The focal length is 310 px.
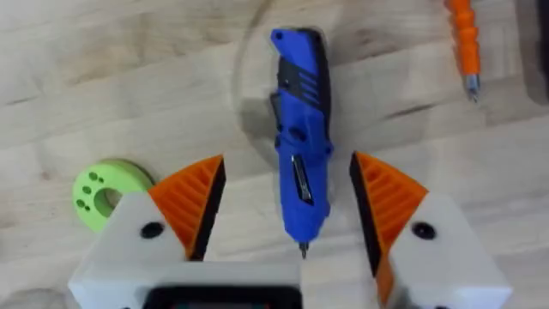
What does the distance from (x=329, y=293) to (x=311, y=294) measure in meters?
0.022

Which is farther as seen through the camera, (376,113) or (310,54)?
(376,113)

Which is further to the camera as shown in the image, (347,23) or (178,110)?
(178,110)

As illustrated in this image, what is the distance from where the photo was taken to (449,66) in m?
0.292

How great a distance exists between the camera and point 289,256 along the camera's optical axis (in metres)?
0.366

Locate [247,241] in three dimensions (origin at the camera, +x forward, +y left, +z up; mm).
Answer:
(365, 36, -107)

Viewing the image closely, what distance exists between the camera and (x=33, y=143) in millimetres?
348

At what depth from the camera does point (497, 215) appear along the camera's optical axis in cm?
33.2

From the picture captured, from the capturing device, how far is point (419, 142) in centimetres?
31.5

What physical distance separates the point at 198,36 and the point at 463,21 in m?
0.238

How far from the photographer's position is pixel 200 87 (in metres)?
0.316

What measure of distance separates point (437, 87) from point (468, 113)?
41mm

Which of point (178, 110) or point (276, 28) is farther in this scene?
point (178, 110)

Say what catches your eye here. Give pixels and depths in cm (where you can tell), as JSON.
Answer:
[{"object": "green ring", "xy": [101, 189]}, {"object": "blue screwdriver", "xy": [300, 146], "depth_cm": 28.3}]

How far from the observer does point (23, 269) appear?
0.402 m

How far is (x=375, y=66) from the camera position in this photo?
0.976ft

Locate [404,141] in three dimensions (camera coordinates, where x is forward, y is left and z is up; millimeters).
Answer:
(316, -127, 9)

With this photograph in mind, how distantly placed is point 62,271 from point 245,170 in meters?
0.281
